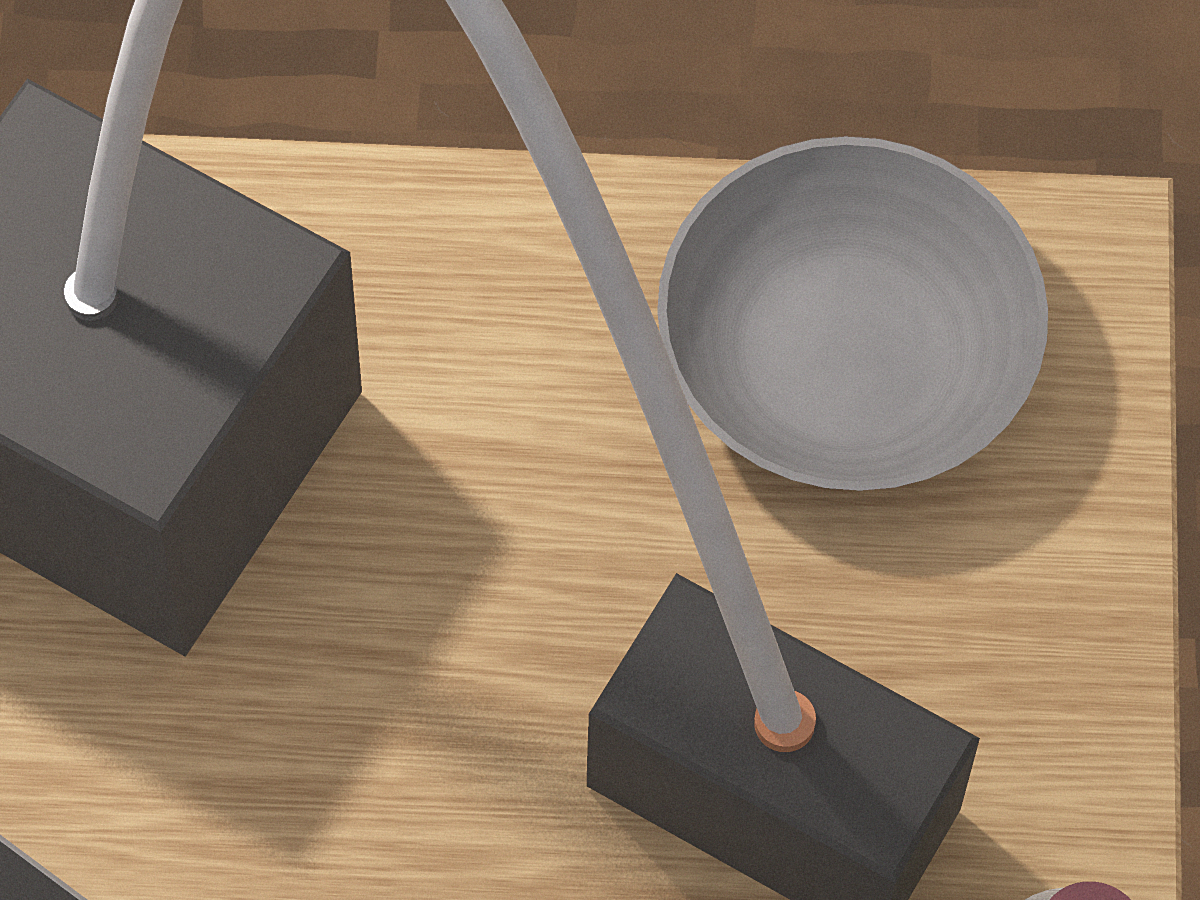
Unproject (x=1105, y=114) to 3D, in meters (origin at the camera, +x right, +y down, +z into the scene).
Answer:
(0.263, -0.175, 2.322)

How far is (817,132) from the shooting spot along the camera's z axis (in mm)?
2316

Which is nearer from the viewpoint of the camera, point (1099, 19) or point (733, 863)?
point (733, 863)

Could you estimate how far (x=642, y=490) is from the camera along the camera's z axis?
144.9 cm

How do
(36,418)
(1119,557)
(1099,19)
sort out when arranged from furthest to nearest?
1. (1099,19)
2. (1119,557)
3. (36,418)

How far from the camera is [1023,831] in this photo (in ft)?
4.606

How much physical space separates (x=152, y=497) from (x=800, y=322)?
0.821ft

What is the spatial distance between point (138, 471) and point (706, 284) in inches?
8.82

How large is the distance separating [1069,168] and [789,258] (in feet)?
2.810

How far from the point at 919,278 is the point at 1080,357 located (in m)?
0.059

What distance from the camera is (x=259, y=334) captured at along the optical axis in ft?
4.430

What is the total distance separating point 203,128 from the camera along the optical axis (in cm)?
231.2

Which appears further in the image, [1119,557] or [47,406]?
[1119,557]

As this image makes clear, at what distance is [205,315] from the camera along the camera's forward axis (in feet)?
4.438

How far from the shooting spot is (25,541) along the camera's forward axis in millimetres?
1409

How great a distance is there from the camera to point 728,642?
135.3 centimetres

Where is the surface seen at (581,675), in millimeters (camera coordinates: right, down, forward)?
(-6, 72, 1423)

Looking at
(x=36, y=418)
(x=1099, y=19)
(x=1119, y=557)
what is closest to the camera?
(x=36, y=418)

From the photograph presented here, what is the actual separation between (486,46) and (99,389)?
0.814ft

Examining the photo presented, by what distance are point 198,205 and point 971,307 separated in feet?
0.871

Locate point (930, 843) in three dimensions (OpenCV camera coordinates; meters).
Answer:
(0.101, 0.121, 1.366)

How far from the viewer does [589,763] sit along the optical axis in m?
1.385
